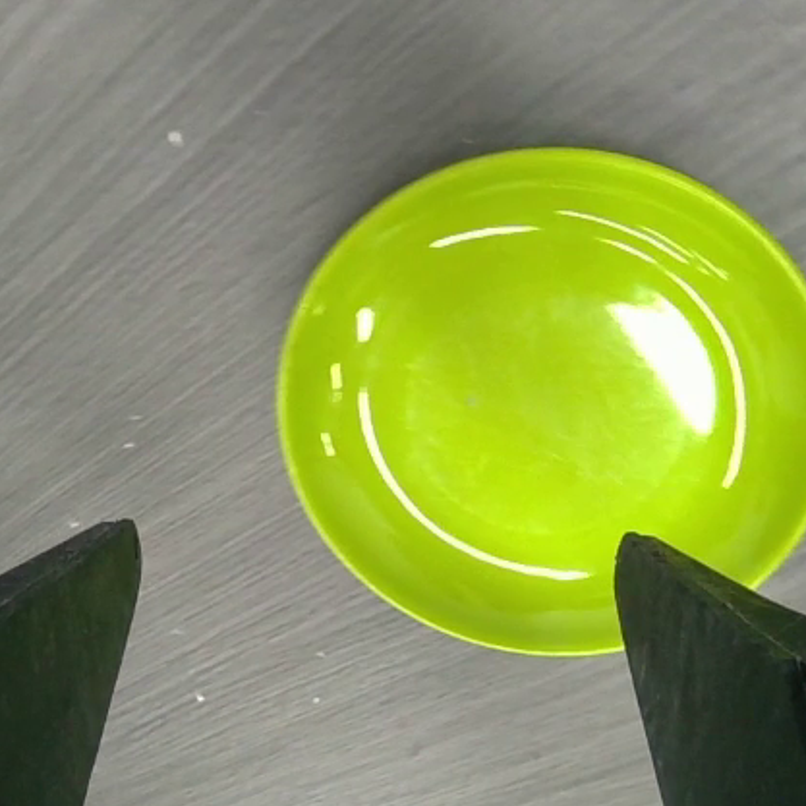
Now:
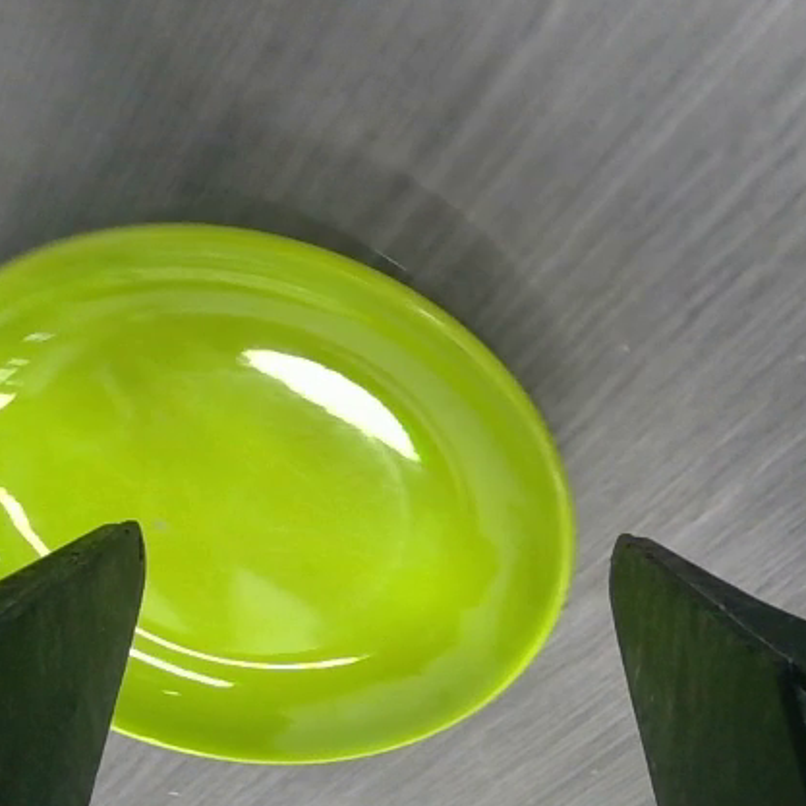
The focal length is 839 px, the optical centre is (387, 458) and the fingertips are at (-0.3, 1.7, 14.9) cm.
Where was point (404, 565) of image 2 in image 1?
[649, 501]
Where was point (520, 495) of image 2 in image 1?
[786, 465]
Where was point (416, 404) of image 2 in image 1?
[734, 354]
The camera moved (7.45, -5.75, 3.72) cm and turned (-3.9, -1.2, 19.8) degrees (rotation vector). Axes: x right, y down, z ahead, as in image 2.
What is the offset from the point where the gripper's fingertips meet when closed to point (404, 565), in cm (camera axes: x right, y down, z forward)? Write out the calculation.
Same point in image 1: (649, 501)
Lens distortion: small
Corrected for the turn = (649, 501) rotated by (3.9, 1.2, -19.8) degrees = (658, 350)
Parallax in x = 658 − 404 = 254 px
Pixels from centre = 658 − 387 = 271 px
Depth = (focal length × move right − pixels from centre × move ahead) / parallax = (839 × 7.45 − 271 × 3.72) / 254 = (6250.55 − 1008.12) / 254 = 5242.43 / 254 = 20.6 cm
Right of the camera = (x − centre x) × depth / focal length = (404 − 387) × 20.6 / 839 = 0.4 cm
Down from the camera = (y − centre y) × depth / focal length = (565 − 458) × 20.6 / 839 = 2.6 cm
Offset = (right, down, depth) − fingertips = (0.4, 2.6, 20.6) − (-0.3, 1.7, 14.9) = (0.7, 0.9, 5.7) cm
Between the fingers? no
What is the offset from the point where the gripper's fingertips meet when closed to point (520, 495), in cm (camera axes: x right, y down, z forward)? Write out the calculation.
Same point in image 1: (786, 465)
Lens distortion: small
Corrected for the turn = (786, 465) rotated by (3.9, 1.2, -19.8) degrees = (779, 268)
Parallax in x = 779 − 520 = 259 px
Pixels from centre = 779 − 387 = 392 px
Depth = (focal length × move right − pixels from centre × move ahead) / parallax = (839 × 7.45 − 392 × 3.72) / 259 = (6250.55 − 1458.24) / 259 = 4792.31 / 259 = 18.5 cm
Right of the camera = (x − centre x) × depth / focal length = (520 − 387) × 18.5 / 839 = 2.9 cm
Down from the camera = (y − centre y) × depth / focal length = (495 − 458) × 18.5 / 839 = 0.8 cm
Offset = (right, down, depth) − fingertips = (2.9, 0.8, 18.5) − (-0.3, 1.7, 14.9) = (3.2, -0.9, 3.6) cm
Between the fingers? no
